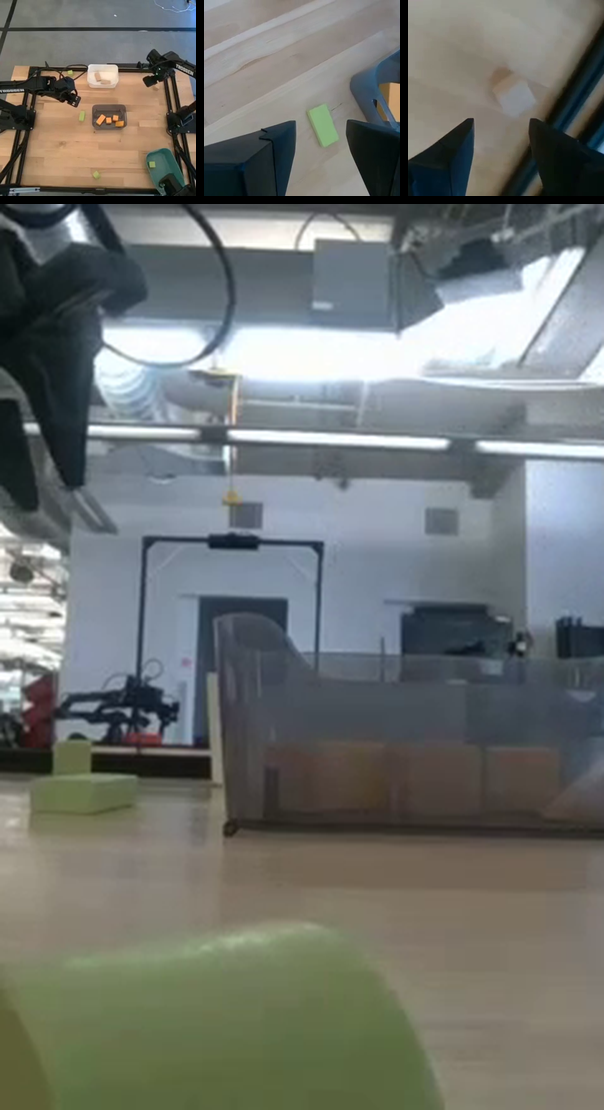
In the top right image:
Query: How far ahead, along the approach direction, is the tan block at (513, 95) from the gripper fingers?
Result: It's 6.0 cm.
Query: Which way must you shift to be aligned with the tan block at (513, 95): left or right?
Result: right
